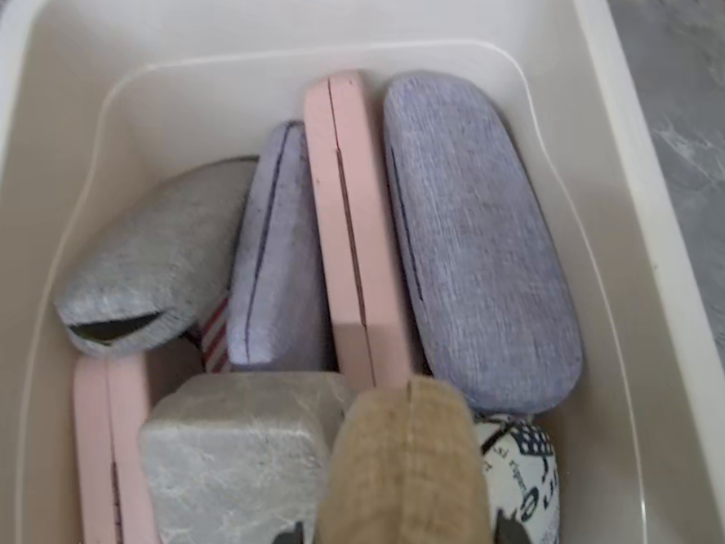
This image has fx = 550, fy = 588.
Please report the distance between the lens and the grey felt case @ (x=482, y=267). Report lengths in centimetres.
approximately 20.9cm
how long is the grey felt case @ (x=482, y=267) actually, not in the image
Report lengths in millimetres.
approximately 149mm
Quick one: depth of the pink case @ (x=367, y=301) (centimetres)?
approximately 22.0cm
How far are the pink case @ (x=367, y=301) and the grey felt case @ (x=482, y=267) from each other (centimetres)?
approximately 4.7cm
